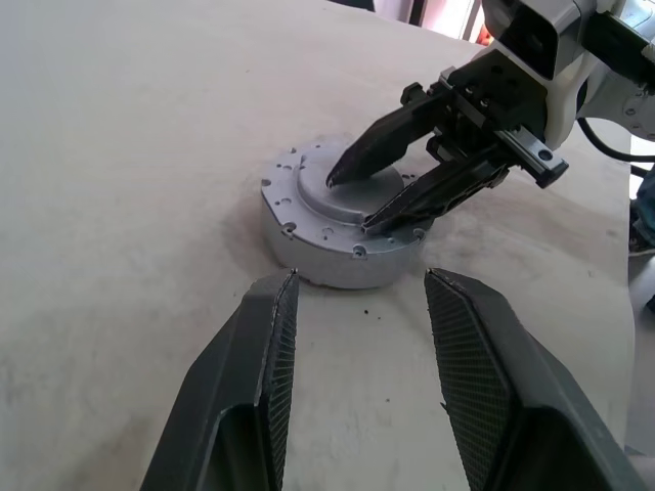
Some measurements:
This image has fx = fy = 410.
The real-world distance between the closed housing at column 334, row 228 and the spot at column 25, row 426 is approximately 13.9 centimetres.
Out of the closed housing at column 334, row 228 and the spot at column 25, row 426, the one further from the camera is the closed housing at column 334, row 228.
Between the spot at column 83, row 467 and the spot at column 291, row 87, the object deeper in the scene is the spot at column 291, row 87.
Of the spot at column 332, row 329 and the spot at column 557, row 247, the one in front from the camera's view is the spot at column 332, row 329.
Of the spot at column 623, row 277 and the spot at column 300, row 460, the shallower in depth is the spot at column 300, row 460.
